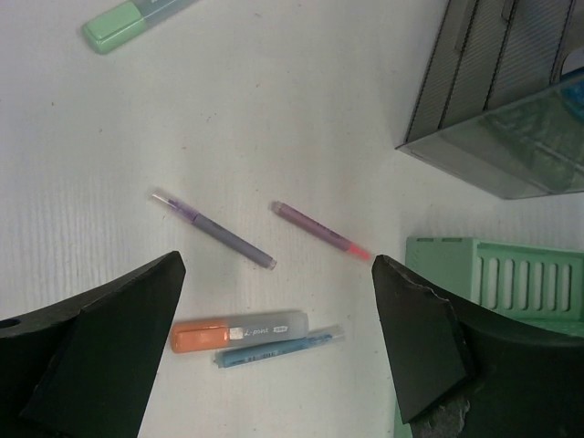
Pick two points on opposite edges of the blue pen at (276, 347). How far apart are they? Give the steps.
Real size ≈ 12.2 cm
Edges: (216, 361), (343, 332)
Size in the image = √((343 - 216)² + (361 - 332)²) = 130 px
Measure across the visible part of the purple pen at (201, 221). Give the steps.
Real size ≈ 12.0 cm
Edges: (153, 192), (274, 266)
Size in the image = √((274 - 153)² + (266 - 192)²) = 142 px
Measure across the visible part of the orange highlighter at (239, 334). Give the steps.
Real size ≈ 2.6 cm
Edges: (237, 315), (241, 346)
Size in the image = √((241 - 237)² + (346 - 315)²) = 31 px
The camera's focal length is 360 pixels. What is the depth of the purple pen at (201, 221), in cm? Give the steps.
Depth = focal length × real size / size in the image = 360 × 12.0 / 142 = 30.4 cm
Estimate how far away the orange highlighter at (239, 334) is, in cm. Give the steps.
Depth = focal length × real size / size in the image = 360 × 2.6 / 31 = 30.2 cm
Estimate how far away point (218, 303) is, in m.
0.310
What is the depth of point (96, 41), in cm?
27.6
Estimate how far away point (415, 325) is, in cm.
10.4
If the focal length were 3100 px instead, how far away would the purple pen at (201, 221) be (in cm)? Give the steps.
Depth = focal length × real size / size in the image = 3100 × 12.0 / 142 = 262.0 cm
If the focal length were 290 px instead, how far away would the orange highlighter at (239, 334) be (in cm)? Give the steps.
Depth = focal length × real size / size in the image = 290 × 2.6 / 31 = 24.3 cm
